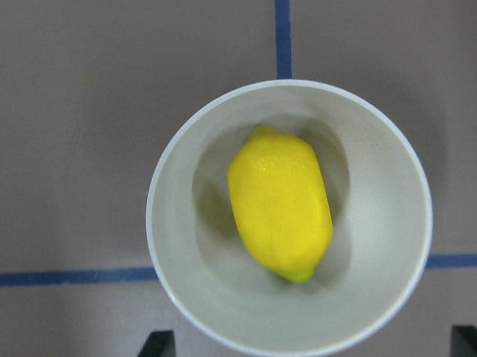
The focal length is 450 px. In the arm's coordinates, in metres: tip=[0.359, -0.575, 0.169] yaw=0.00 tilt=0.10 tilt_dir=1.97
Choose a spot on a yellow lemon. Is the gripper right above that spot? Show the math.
Yellow lemon: pixel (277, 194)
Spot straight below the gripper: (304, 264)
Gap right in the picture ≈ -0.015 m
Gap up in the picture ≈ 0.045 m
Picture right, in the arm's axes = (cos(yaw), sin(yaw)) = (cos(0.00), sin(0.00)) = (1.000, 0.000)
Picture up, in the arm's axes = (-sin(yaw), cos(yaw)) = (0.000, 1.000)
Move = gap right · picture right + gap up · picture up = -0.015 · (1.000, 0.000) + 0.045 · (0.000, 1.000) = (-0.015, 0.045) m
Target = tip + move = (0.359, -0.575) + (-0.015, 0.045) = (0.344, -0.530) m
Distance to move = √((-0.015)² + 0.045²) = 0.047 m
Lined up (within 0.02 m)? 0.047 ≥ 0.02, so no
